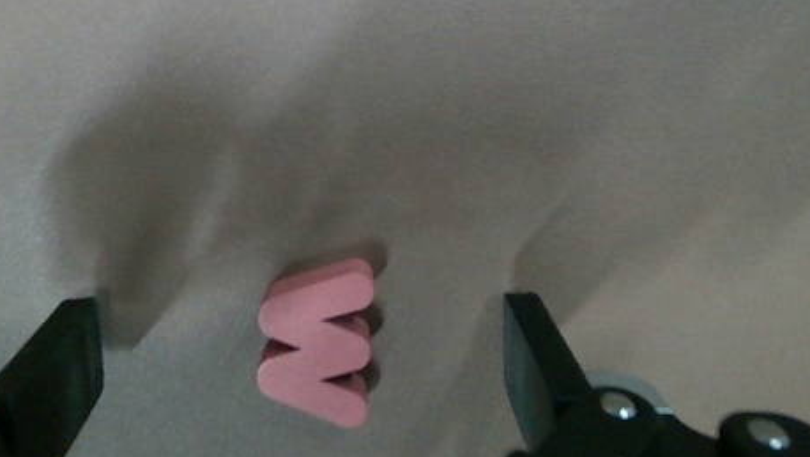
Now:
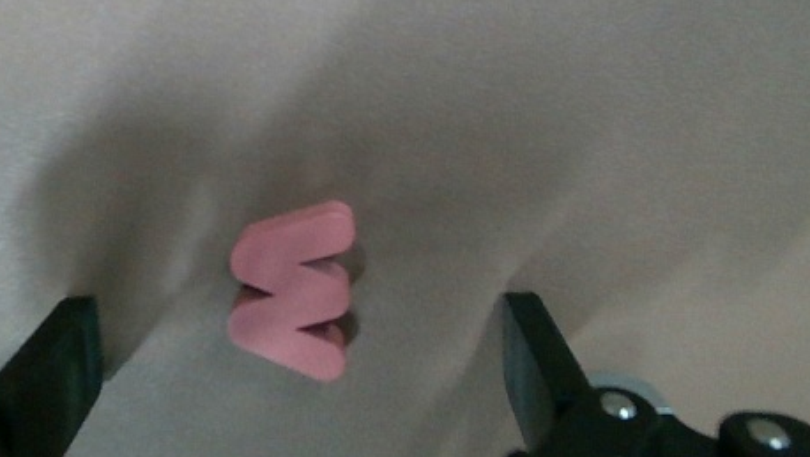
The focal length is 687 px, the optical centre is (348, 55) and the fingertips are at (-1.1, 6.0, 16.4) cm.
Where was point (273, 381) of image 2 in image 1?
[300, 426]
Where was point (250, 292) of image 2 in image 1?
[277, 346]
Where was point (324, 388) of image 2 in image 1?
[348, 433]
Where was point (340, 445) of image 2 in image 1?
out of view
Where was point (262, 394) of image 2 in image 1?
[289, 438]
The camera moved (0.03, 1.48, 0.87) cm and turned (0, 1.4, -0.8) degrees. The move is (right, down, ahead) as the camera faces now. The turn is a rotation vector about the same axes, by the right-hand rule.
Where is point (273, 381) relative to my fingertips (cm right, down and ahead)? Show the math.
Match in image 1: (300, 426)
Lens distortion: small
With the camera's turn undone = (300, 426) rotated by (0, -1.4, 0.8) degrees = (278, 426)
Disparity in y = 426 - 381 = 45 px
Pixels from centre = 426 - 55 = 371 px
Depth = (focal length × move down - pixels from centre × move ahead) / disparity = (687 × 1.48 - 371 × 0.87) / 45 = (1016.76 - 322.77) / 45 = 693.99 / 45 = 15.4 cm
Right of the camera = (x - centre x) × depth / focal length = (273 - 348) × 15.4 / 687 = -1.7 cm
Down from the camera = (y - centre y) × depth / focal length = (381 - 55) × 15.4 / 687 = 7.3 cm
Offset = (right, down, depth) - fingertips = (-1.7, 7.3, 15.4) - (-1.1, 6.0, 16.4) = (-0.6, 1.3, -1.0) cm
Is that point where the fingertips would close? maybe
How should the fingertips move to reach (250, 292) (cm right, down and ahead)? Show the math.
Match in image 1: (277, 346)
Lens distortion: small
With the camera's turn undone = (277, 346) rotated by (0, -1.4, 0.8) degrees = (256, 346)
Disparity in y = 346 - 292 = 54 px
Pixels from centre = 346 - 55 = 291 px
Depth = (focal length × move down - pixels from centre × move ahead) / disparity = (687 × 1.48 - 291 × 0.87) / 54 = (1016.76 - 253.17) / 54 = 763.59 / 54 = 14.1 cm
Right of the camera = (x - centre x) × depth / focal length = (250 - 348) × 14.1 / 687 = -2.0 cm
Down from the camera = (y - centre y) × depth / focal length = (292 - 55) × 14.1 / 687 = 4.9 cm
Offset = (right, down, depth) - fingertips = (-2.0, 4.9, 14.1) - (-1.1, 6.0, 16.4) = (-0.9, -1.1, -2.3) cm
Is that point where the fingertips would close? maybe
